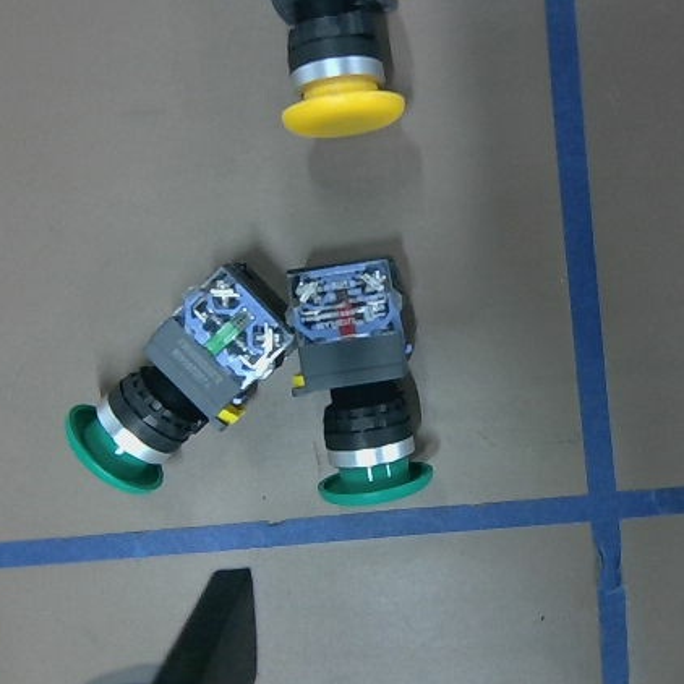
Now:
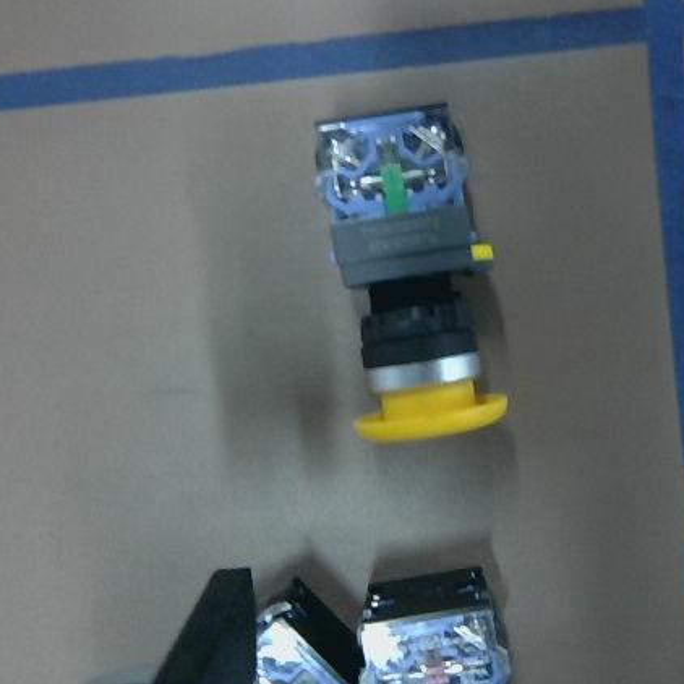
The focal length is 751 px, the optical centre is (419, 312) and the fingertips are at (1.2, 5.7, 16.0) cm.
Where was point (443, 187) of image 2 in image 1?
out of view
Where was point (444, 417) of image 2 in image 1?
[349, 95]
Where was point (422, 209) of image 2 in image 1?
out of view
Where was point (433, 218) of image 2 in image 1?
out of view
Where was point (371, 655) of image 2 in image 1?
[296, 296]
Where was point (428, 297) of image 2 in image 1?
[337, 9]
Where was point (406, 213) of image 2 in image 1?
out of view
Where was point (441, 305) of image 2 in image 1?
[347, 15]
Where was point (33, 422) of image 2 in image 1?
[34, 136]
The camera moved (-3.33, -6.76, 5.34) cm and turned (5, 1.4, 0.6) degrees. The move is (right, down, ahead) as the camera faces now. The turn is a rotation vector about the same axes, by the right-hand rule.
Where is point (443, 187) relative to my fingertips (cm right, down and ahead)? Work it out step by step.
Match in image 1: out of view, so can't triangulate
Estimated depth ≈ 17.9 cm
Right of the camera = (x - centre x) × depth / focal length = (443 - 419) × 17.9 / 751 = 0.6 cm
Down from the camera = (y - centre y) × depth / focal length = (187 - 312) × 17.9 / 751 = -3.0 cm
Offset = (right, down, depth) - fingertips = (0.6, -3.0, 17.9) - (1.2, 5.7, 16.0) = (-0.6, -8.7, 1.9) cm
Between the fingers? no
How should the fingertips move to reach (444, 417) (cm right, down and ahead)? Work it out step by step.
Match in image 1: (349, 95)
Lens distortion: small
Without the rotation = (349, 95) rotated by (-5, -1.4, -0.6) degrees = (330, 165)
Disparity in y = 165 - 417 = -252 px
Pixels from centre = 165 - 312 = -147 px
Depth = (focal length × move down - pixels from centre × move ahead) / disparity = (751 × (-6.76) - (-147) × 5.34) / (-252) = (-5076.76 - (-784.98)) / (-252) = -4291.78 / (-252) = 17.0 cm
Right of the camera = (x - centre x) × depth / focal length = (444 - 419) × 17.0 / 751 = 0.6 cm
Down from the camera = (y - centre y) × depth / focal length = (417 - 312) × 17.0 / 751 = 2.4 cm
Offset = (right, down, depth) - fingertips = (0.6, 2.4, 17.0) - (1.2, 5.7, 16.0) = (-0.6, -3.3, 1.0) cm
Between the fingers? no
